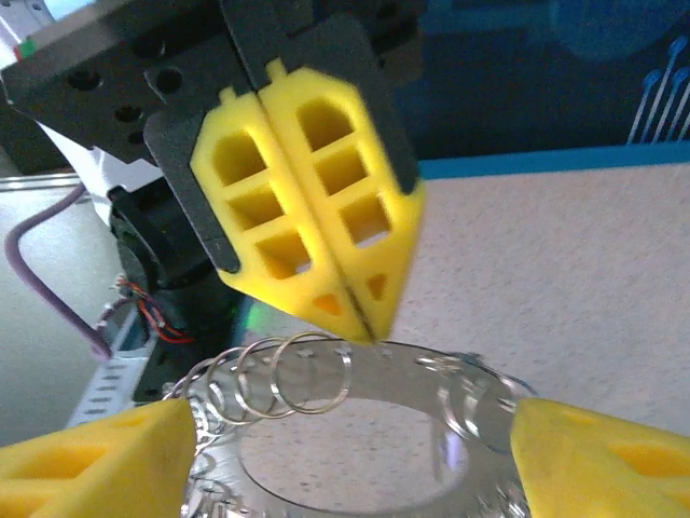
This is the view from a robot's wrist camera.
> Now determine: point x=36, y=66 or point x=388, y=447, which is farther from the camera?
Point x=388, y=447
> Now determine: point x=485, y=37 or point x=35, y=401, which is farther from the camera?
Point x=485, y=37
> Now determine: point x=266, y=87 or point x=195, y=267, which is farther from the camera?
Point x=195, y=267
